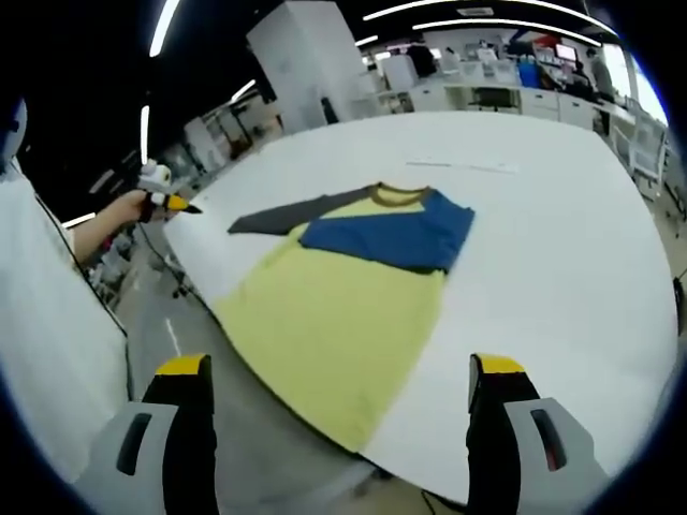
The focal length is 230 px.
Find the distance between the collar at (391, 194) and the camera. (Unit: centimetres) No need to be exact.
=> I'd estimate 46cm.
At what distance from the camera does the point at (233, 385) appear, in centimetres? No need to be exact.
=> That's 28cm.
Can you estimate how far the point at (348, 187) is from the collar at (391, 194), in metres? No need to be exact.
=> My estimate is 0.14m.
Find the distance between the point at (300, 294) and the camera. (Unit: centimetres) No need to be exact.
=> Somewhere near 36cm.
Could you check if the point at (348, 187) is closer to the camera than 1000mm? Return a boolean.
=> true
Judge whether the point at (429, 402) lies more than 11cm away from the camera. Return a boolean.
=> true
